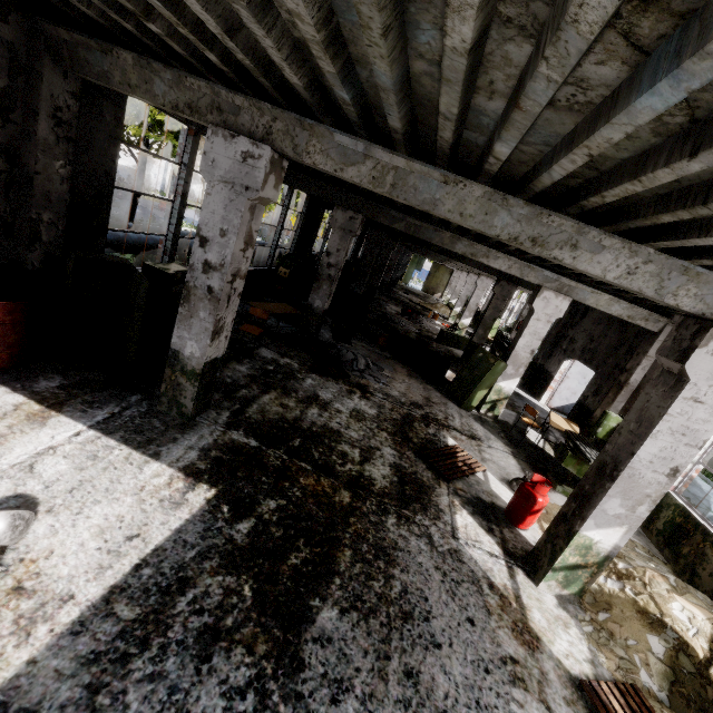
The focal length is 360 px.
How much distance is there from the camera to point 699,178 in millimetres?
2648

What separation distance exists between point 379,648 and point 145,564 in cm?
233

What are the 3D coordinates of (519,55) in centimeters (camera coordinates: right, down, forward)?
(96, -177, 210)

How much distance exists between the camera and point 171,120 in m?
10.5

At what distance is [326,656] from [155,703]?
4.41 ft

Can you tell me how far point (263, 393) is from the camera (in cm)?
696

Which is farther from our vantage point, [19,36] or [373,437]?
[373,437]

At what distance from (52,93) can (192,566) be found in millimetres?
6095

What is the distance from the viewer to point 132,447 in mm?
4516

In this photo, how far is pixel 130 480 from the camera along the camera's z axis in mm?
4062

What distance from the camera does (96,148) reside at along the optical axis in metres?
5.73

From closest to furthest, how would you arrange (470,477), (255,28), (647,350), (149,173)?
1. (255,28)
2. (470,477)
3. (647,350)
4. (149,173)

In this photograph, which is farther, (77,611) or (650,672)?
(650,672)

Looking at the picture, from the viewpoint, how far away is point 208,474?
4582 millimetres

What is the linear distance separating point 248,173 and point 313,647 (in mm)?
4990

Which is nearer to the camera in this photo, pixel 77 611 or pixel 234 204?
pixel 77 611

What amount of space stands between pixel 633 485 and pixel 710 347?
5.83 ft

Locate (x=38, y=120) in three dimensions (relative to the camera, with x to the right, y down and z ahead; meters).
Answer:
(-4.14, -3.07, 4.64)

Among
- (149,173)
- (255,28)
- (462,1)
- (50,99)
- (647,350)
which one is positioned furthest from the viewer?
(149,173)

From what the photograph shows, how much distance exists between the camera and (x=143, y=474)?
13.8 ft

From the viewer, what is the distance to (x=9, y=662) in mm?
2412

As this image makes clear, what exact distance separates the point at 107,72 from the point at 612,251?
6257 millimetres

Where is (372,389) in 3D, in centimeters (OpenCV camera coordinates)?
(42, 85, 924)
